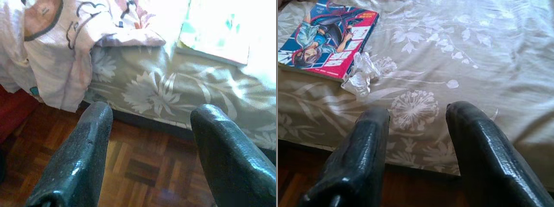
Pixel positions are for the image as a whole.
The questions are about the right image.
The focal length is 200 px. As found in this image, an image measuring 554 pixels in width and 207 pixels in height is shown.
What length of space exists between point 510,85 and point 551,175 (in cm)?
19.3

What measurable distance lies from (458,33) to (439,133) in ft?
0.826

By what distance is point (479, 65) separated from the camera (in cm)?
41.9

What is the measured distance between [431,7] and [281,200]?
2.716ft

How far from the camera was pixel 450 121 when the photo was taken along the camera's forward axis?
0.099m

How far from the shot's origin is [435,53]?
17.11 inches

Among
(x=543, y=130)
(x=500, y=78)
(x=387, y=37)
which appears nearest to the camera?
(x=543, y=130)

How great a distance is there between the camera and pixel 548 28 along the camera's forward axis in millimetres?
474

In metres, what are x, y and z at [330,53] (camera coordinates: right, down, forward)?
(-0.185, -0.109, 0.417)

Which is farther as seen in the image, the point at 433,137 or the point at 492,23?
the point at 492,23

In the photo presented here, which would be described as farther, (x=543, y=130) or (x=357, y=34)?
(x=357, y=34)

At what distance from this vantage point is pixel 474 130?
69 mm

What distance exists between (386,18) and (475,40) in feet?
0.742

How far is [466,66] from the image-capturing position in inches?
16.44

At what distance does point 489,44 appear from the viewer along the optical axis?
45.1 cm

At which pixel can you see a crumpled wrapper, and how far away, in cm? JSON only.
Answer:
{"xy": [360, 74], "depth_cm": 39.8}

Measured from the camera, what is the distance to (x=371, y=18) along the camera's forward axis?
478 millimetres

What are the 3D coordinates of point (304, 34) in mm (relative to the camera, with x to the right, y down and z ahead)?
(-251, -157, 435)
